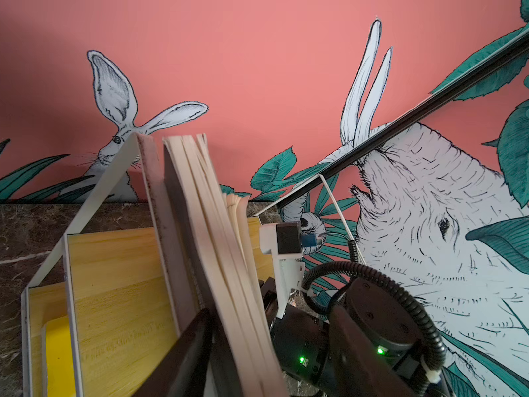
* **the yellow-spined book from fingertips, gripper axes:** left by 10 inches, down by 9 inches, forward by 3 inches
